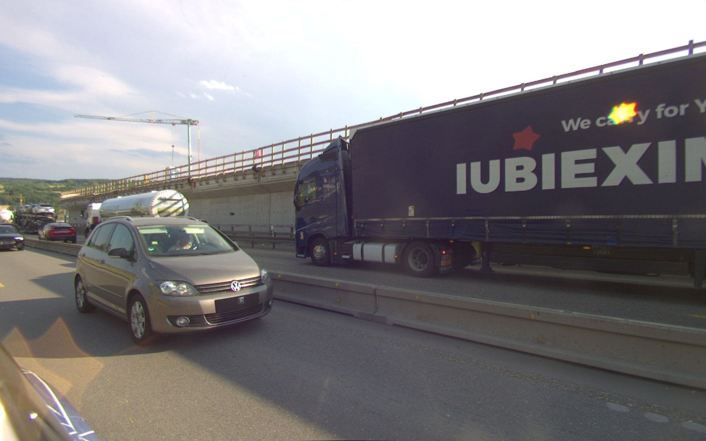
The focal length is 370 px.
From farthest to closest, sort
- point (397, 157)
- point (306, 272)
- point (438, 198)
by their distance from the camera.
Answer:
point (306, 272), point (397, 157), point (438, 198)

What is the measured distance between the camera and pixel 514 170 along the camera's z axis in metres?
7.73

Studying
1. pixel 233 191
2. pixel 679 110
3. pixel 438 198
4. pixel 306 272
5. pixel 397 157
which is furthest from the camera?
pixel 233 191

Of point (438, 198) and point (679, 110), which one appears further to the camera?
point (438, 198)

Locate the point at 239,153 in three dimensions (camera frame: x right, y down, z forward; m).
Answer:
(-7.74, -4.56, 26.24)

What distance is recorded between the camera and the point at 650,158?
20.6 feet

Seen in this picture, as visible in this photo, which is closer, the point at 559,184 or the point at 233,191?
the point at 559,184

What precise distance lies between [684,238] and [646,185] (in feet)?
3.27

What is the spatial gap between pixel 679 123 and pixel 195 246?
27.5 feet

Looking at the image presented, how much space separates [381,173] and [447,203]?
6.95 ft

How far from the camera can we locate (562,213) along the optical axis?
7.13 m

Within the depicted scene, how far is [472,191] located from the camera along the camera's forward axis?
8322 millimetres

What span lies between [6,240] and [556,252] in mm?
27029

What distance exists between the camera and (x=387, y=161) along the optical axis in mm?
9859

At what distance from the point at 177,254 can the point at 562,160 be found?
7190 mm

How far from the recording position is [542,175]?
7.36 meters

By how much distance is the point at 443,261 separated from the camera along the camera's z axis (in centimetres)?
879

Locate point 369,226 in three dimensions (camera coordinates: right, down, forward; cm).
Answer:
(61, 19, 1018)

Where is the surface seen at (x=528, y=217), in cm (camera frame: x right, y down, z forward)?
(379, -3, 765)

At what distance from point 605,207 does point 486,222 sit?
2.18m

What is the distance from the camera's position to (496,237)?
26.1 ft

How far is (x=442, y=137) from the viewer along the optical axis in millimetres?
8821

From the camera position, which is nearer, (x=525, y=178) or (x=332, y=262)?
(x=525, y=178)
